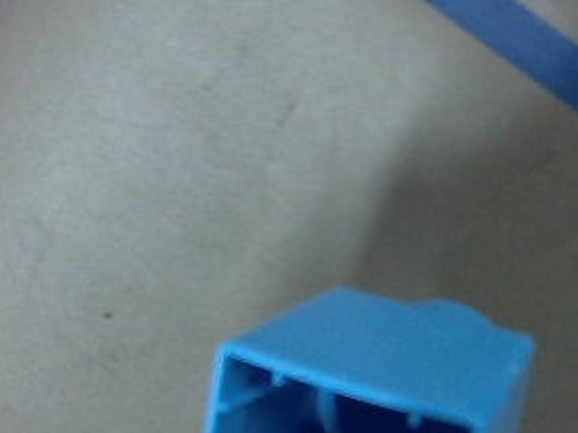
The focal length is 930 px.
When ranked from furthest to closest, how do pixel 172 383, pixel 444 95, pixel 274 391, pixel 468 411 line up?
pixel 172 383
pixel 444 95
pixel 274 391
pixel 468 411

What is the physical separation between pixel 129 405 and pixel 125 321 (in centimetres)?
2.0

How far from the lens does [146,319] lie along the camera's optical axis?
205 mm

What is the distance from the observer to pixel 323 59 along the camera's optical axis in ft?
0.608

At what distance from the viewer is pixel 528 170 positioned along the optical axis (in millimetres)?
185

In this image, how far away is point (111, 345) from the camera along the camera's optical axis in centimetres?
20.8

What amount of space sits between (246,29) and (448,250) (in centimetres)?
6.0

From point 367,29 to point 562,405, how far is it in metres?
0.090

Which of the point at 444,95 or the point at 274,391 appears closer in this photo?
the point at 274,391

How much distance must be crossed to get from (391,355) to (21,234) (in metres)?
0.092

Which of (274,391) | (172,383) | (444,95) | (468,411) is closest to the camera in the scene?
(468,411)

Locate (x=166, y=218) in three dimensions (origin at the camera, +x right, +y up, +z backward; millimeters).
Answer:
(-25, 0, -198)

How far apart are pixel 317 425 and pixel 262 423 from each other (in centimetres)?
2.2

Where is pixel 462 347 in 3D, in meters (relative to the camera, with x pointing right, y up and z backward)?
(0.031, -0.023, -0.164)

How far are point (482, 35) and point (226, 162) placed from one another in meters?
0.057

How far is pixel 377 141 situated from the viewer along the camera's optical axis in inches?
7.40

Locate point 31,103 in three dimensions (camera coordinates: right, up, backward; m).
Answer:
(-0.052, 0.023, -0.197)

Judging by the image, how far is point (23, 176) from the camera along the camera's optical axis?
0.660 ft

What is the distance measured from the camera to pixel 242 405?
15.2 cm

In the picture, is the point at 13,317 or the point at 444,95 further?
the point at 13,317

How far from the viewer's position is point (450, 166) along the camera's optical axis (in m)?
0.187

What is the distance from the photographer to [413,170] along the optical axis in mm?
188
